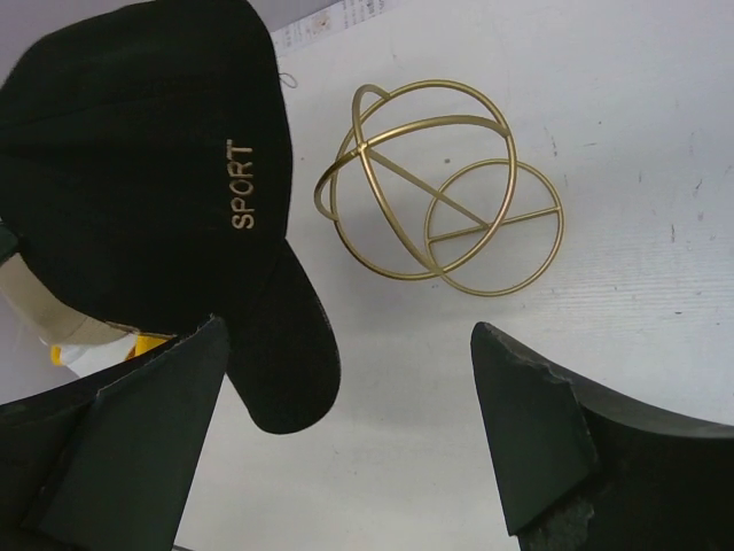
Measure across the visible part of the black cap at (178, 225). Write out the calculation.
True size: about 14.2 cm
Endpoints: (23, 258), (289, 202)
Size in the image = sqrt((289 - 23)^2 + (258 - 202)^2) = 272 px
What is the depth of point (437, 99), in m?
0.517
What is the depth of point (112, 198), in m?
0.215
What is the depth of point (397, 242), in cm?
52.2
